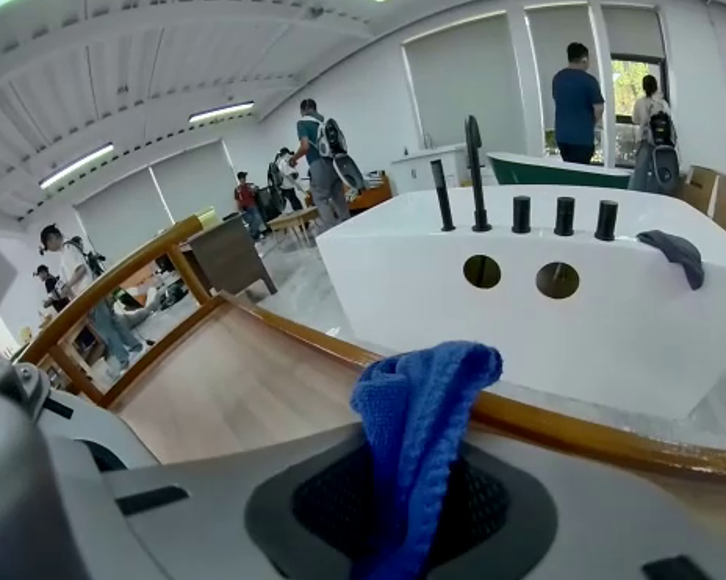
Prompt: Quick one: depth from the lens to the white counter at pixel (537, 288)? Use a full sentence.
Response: Measured from the camera, the white counter at pixel (537, 288) is 52.4 cm away.

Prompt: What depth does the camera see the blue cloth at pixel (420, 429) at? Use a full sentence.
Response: From the viewpoint of this photo, the blue cloth at pixel (420, 429) is 6.7 cm away.

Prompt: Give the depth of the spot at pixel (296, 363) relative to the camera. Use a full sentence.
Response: In this image, the depth of the spot at pixel (296, 363) is roughly 18.6 cm.

